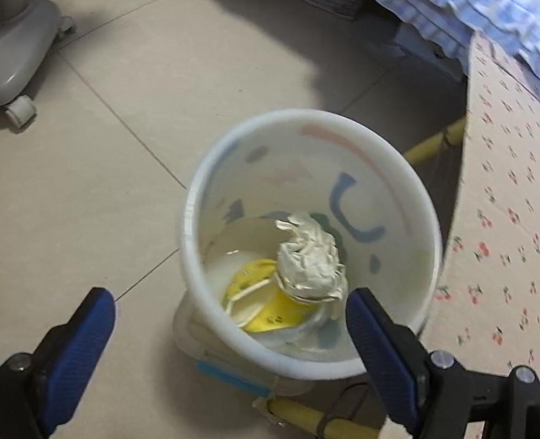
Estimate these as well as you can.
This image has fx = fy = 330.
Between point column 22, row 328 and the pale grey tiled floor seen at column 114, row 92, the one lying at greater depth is the pale grey tiled floor seen at column 114, row 92.
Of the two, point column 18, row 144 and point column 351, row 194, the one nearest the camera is point column 351, row 194.
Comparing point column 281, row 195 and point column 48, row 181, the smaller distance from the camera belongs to point column 281, row 195.
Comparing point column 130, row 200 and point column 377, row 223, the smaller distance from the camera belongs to point column 377, row 223.
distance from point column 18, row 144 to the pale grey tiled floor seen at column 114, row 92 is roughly 22.6 cm
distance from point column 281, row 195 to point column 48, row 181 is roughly 42.5 cm
